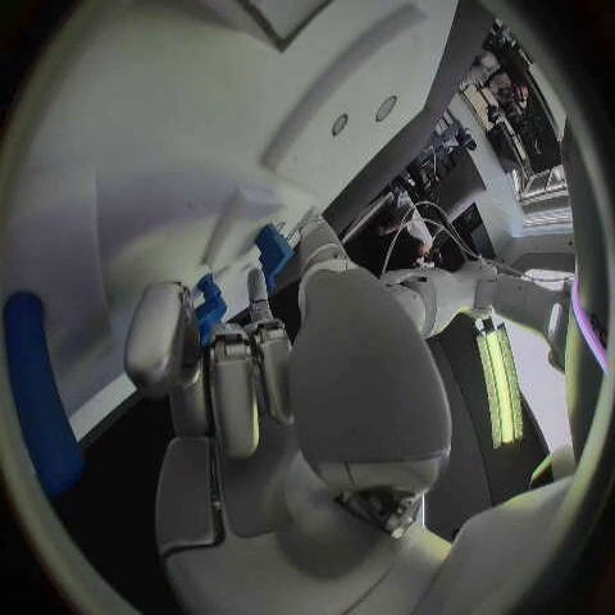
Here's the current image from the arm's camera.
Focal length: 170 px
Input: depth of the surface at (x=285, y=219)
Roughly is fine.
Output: 14 centimetres.
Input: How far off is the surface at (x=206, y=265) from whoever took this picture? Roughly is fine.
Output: 11 centimetres.
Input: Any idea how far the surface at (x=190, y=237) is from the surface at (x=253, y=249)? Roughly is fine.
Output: 6 centimetres.
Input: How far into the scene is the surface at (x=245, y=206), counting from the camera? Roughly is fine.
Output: 9 centimetres.
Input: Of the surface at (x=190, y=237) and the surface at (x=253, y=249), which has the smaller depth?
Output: The surface at (x=190, y=237).
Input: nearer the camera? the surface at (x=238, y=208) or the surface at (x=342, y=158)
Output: The surface at (x=238, y=208).
